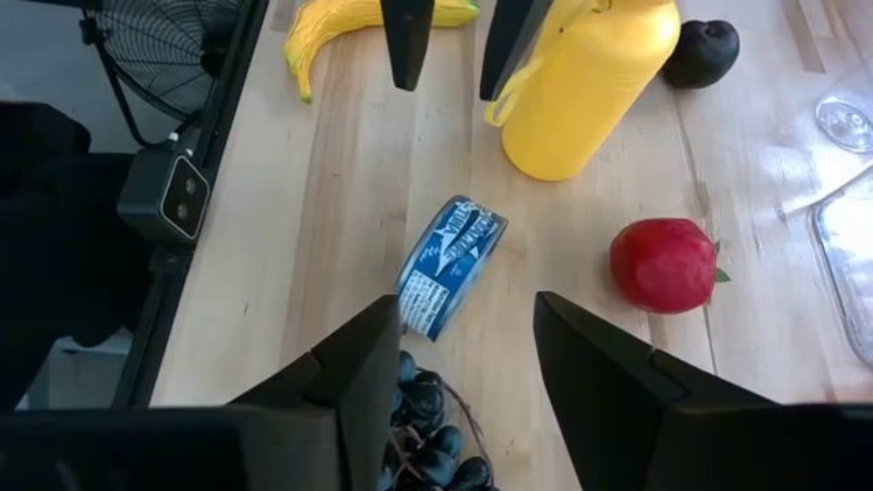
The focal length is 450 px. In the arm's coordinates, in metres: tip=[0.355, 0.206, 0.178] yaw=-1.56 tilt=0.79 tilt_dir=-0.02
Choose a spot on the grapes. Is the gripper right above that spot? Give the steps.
Grapes: pixel (426, 426)
Going straight down, the gripper lands at: (444, 388)
Error right in the image ≈ -0.009 m
Error up in the image ≈ -0.020 m
Image right, in the arm's axes = (cos(yaw), sin(yaw)) = (cos(-1.56), sin(-1.56)) = (0.011, -1.000)
Image up, in the arm's axes = (-sin(yaw), cos(yaw)) = (1.000, 0.011)
Move = error right × image right + error up × image up = -0.009 × (0.011, -1.000) + (-0.020) × (1.000, 0.011) = (-0.020, 0.009) m
Target = tip + move = (0.355, 0.206) + (-0.020, 0.009) = (0.335, 0.215) m
Distance to move = √((-0.020)² + 0.009²) = 0.022 m
Lined up (within 0.02 m)? 0.022 ≥ 0.02, so no
